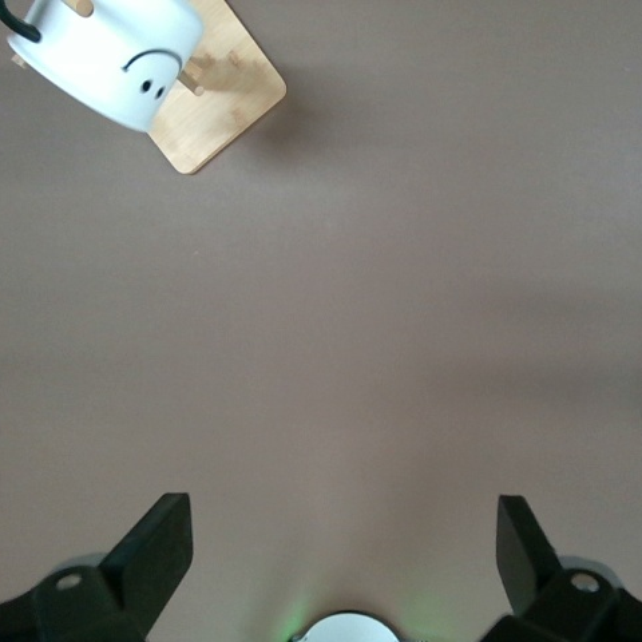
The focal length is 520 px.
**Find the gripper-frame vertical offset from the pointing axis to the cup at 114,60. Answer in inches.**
up 8.3 in

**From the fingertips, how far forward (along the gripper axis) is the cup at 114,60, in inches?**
roughly 6.6 in

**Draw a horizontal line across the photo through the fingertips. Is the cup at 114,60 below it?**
no

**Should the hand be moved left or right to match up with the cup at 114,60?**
left

